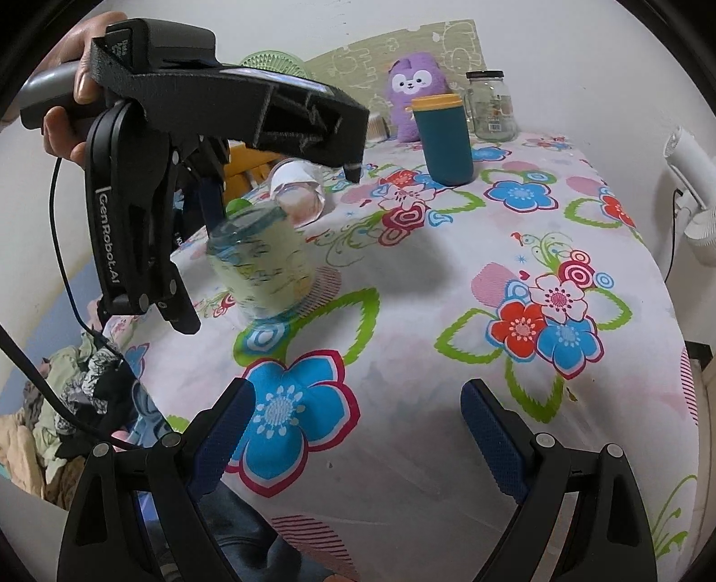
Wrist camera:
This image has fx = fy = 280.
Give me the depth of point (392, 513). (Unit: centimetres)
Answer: 8.5 cm
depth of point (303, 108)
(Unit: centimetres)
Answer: 7.4 cm
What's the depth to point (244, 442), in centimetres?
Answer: 12.8 cm
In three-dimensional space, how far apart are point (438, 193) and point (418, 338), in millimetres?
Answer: 202 mm
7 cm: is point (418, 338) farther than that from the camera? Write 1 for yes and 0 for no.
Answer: 1
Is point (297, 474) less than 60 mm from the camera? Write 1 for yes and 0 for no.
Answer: 0
